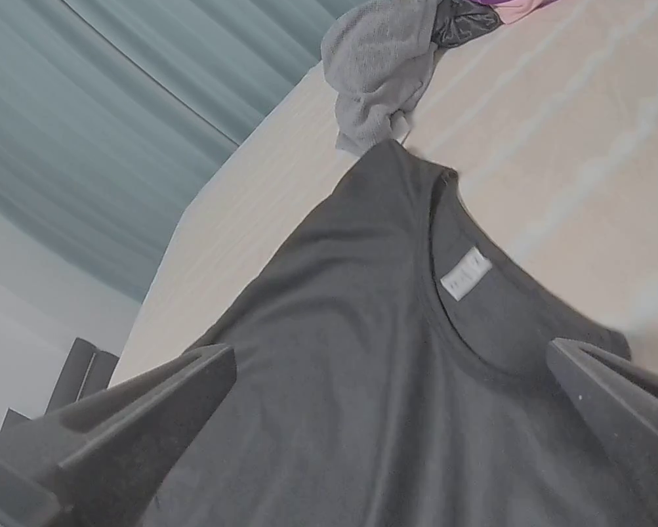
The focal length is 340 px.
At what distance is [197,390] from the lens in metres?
0.086

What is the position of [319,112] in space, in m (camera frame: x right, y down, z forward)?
(-0.025, -0.312, 0.668)

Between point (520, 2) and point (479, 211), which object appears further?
point (520, 2)

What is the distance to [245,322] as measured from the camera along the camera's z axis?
0.402m

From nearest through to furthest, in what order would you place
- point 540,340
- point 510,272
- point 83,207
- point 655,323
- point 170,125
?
1. point 655,323
2. point 540,340
3. point 510,272
4. point 170,125
5. point 83,207

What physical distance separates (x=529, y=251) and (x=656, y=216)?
7.3 cm

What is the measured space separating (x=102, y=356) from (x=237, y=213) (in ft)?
6.684

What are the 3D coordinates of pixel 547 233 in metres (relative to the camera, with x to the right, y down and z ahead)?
(0.126, -0.013, 0.174)

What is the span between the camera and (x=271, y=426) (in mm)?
282

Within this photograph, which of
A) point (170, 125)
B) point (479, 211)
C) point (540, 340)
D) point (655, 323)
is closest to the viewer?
point (655, 323)

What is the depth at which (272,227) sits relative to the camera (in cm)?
52.3

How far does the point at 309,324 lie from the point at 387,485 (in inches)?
6.02

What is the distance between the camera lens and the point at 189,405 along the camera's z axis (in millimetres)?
83

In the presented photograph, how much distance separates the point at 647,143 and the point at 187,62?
1.707 m

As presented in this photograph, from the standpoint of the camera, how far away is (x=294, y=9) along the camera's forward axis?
47.22 inches

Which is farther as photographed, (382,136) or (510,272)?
(382,136)

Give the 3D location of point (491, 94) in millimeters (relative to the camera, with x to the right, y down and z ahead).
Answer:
(152, -155, 268)

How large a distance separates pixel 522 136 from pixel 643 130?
0.299 ft

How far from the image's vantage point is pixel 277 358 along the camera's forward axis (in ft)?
1.052

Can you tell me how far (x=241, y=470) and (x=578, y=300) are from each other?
28.9cm

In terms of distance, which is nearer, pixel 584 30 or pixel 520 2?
pixel 584 30

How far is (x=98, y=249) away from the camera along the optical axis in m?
2.186

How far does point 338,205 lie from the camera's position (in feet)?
1.100
